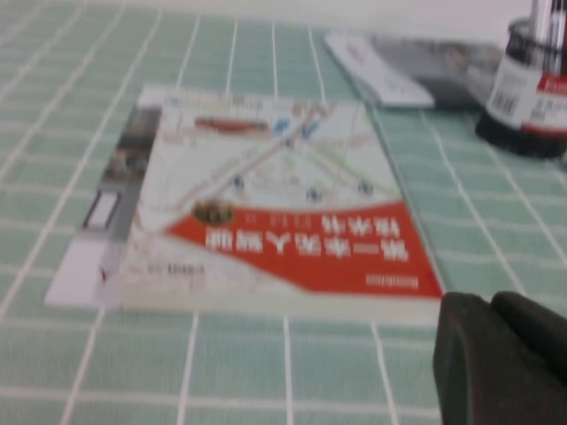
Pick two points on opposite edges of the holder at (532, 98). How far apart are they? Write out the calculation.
Real size: about 12.2 cm
Opposite edges: (520, 19), (520, 154)
Size in the image = 154 - 19 = 135 px
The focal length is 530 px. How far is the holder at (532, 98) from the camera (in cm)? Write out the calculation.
Depth = focal length * real size / size in the image = 530 * 12.2 / 135 = 47.9 cm
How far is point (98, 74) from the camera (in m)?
0.55
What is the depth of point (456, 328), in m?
0.10
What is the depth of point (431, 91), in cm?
57.2
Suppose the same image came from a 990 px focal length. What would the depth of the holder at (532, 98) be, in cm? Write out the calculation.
Depth = focal length * real size / size in the image = 990 * 12.2 / 135 = 89.5 cm
